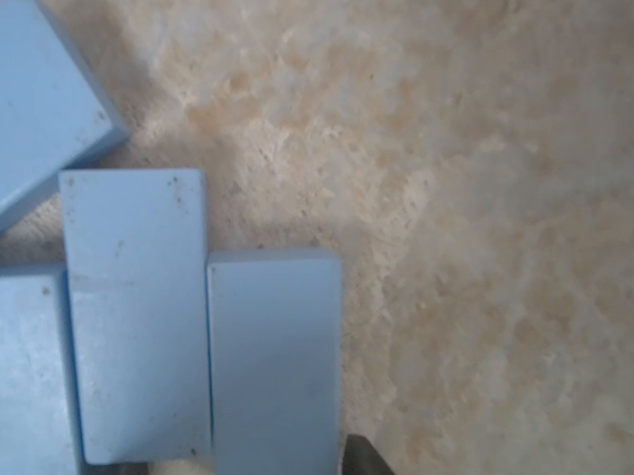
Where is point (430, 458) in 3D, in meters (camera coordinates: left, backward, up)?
(-0.032, -0.114, -0.060)

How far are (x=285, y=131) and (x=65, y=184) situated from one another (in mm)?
51

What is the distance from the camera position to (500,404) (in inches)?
4.60

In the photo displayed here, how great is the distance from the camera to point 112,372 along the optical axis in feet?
0.232

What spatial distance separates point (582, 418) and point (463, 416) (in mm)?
37

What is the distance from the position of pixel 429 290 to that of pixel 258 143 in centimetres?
5.9

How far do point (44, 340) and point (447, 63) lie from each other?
0.367ft

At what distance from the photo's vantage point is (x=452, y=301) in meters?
0.109

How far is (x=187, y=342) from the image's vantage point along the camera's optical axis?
73 millimetres

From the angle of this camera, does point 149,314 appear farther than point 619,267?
No

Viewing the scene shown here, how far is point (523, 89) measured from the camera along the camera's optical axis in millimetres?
105

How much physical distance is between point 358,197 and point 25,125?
0.251 ft

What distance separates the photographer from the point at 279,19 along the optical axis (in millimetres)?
88

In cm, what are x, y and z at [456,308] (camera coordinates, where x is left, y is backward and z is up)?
(-3.6, -10.9, -1.8)

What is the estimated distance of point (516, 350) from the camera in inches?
4.54

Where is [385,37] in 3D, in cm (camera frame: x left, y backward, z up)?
(-1.5, -9.5, 4.5)

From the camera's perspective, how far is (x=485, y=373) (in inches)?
4.49

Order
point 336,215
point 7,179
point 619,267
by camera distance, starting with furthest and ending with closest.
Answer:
point 619,267 > point 336,215 > point 7,179

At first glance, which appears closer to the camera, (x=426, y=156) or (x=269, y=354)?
(x=269, y=354)

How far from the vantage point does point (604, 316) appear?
121 mm

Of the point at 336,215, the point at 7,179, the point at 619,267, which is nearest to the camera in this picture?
the point at 7,179

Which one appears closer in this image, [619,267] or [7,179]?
[7,179]
